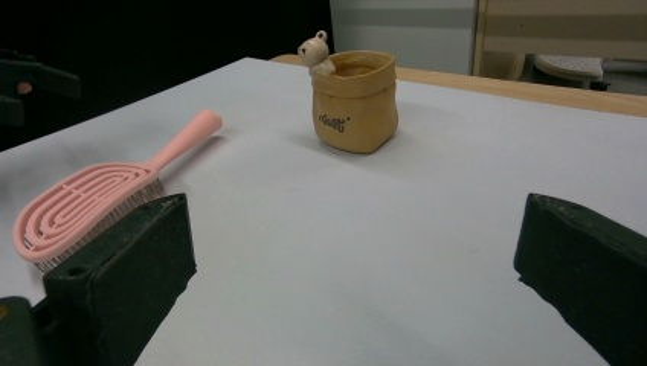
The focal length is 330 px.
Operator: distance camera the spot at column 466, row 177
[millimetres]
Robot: approximately 265 mm
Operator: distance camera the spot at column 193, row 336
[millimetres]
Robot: approximately 190 mm
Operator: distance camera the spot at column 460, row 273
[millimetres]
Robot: approximately 194 mm
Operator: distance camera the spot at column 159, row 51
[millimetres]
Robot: approximately 1168 mm
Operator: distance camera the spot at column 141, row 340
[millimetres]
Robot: approximately 70 mm
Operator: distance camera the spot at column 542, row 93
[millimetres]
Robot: approximately 399 mm
